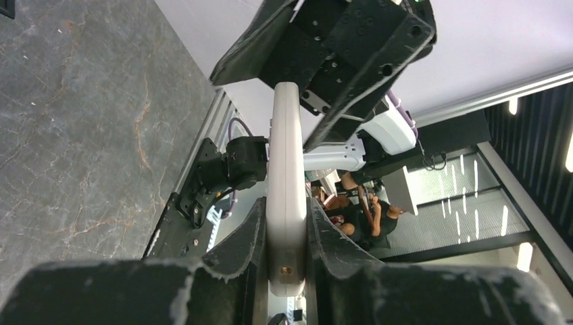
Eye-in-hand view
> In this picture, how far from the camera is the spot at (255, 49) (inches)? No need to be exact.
8 in.
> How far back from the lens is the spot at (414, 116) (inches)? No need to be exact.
33 in.
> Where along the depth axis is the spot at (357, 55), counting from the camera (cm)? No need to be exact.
22 cm.
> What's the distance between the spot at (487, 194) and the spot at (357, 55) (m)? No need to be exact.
4.76 m.
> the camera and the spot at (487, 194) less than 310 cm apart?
No.
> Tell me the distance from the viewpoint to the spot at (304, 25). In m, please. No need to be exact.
0.23 m.
